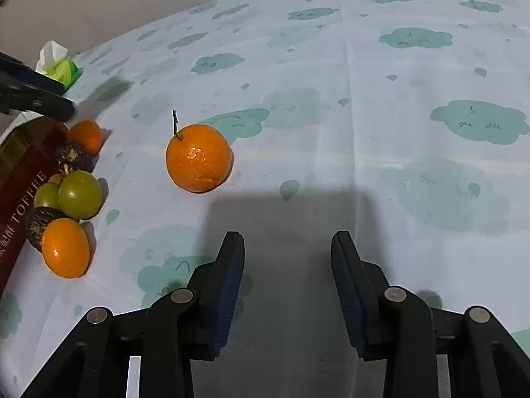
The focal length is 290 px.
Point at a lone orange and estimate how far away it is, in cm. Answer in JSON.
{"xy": [198, 157], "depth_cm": 15.4}
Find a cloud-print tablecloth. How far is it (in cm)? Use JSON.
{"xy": [454, 127], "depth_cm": 15.7}
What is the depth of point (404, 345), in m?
0.056
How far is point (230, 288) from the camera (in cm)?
9.1
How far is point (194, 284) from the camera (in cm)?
8.4
